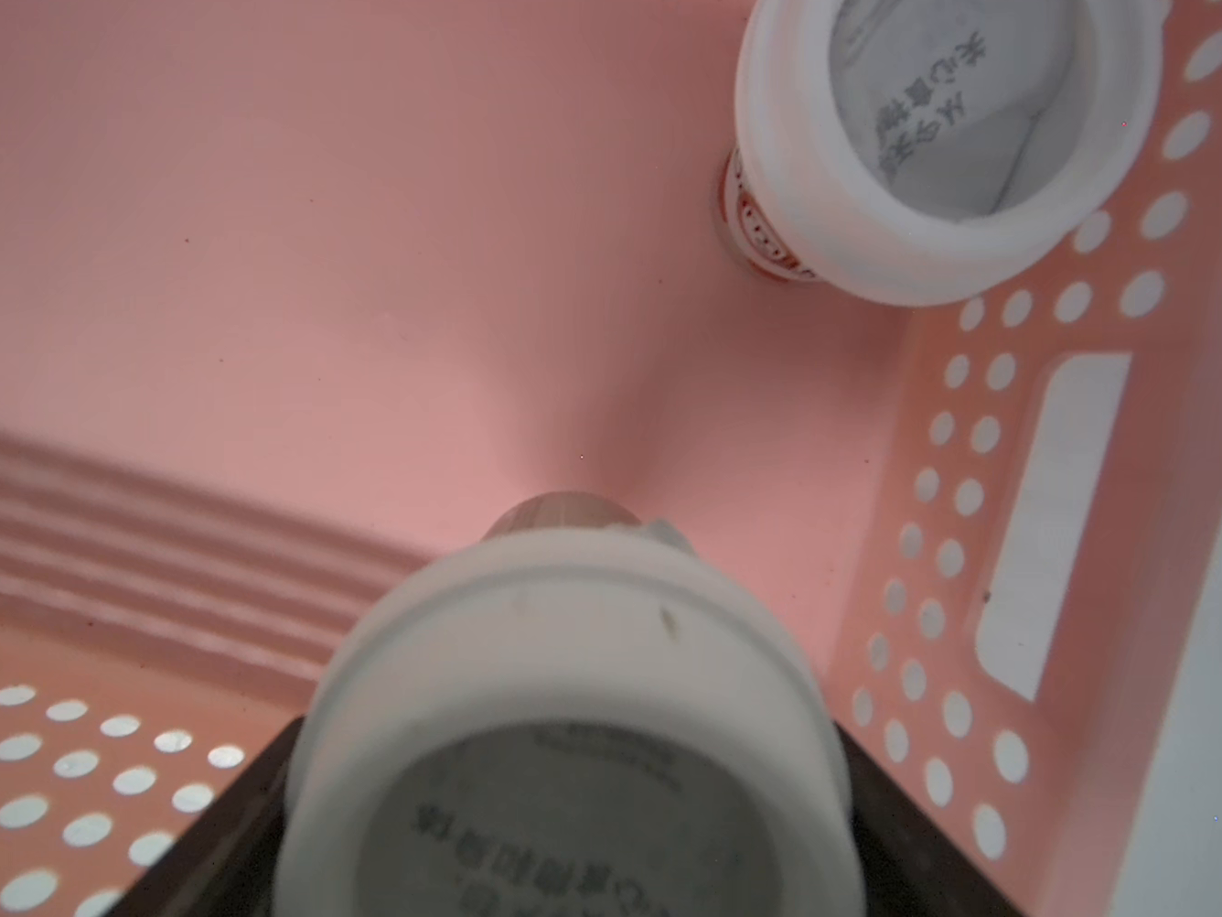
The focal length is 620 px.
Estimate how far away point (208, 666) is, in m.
0.185
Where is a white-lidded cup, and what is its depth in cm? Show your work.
Pixel: (951, 70)
Edge pixels: (743, 48), (1154, 106)
Size in the image = sqrt((1154 - 743)^2 + (106 - 48)^2) = 415 px
Real size: about 7.2 cm
Depth = focal length * real size / size in the image = 620 * 7.2 / 415 = 10.8 cm
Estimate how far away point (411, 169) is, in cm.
18.4
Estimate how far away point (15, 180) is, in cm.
18.3
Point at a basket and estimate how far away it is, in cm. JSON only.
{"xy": [195, 250], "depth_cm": 18.4}
